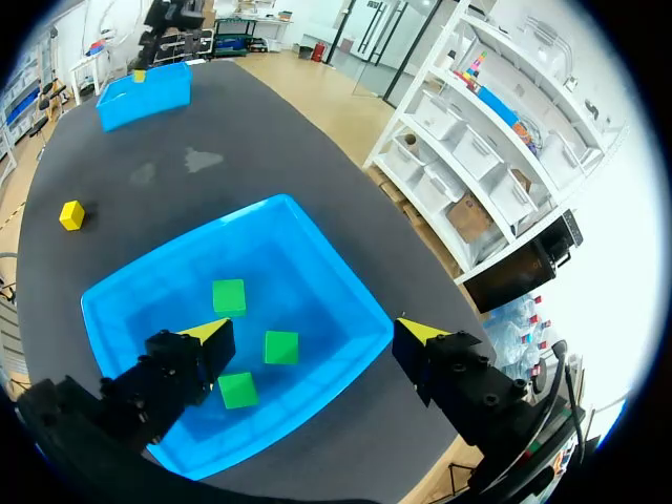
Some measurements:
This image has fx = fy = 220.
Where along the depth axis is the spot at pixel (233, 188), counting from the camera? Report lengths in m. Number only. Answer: 0.283
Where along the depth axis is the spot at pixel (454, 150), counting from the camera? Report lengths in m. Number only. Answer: 1.072
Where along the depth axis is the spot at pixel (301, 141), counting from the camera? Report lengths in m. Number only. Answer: 0.379
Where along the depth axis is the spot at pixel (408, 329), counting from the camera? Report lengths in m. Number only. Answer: 0.092
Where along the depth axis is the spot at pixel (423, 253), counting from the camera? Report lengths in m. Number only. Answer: 0.334
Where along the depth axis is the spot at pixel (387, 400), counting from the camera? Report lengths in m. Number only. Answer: 0.210
